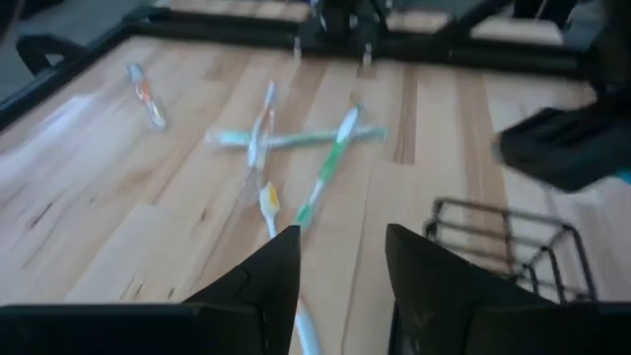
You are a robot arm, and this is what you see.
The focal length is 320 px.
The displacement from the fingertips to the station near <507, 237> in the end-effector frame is 15.7 centimeters to the right, 8.7 centimeters down and 15.0 centimeters forward.
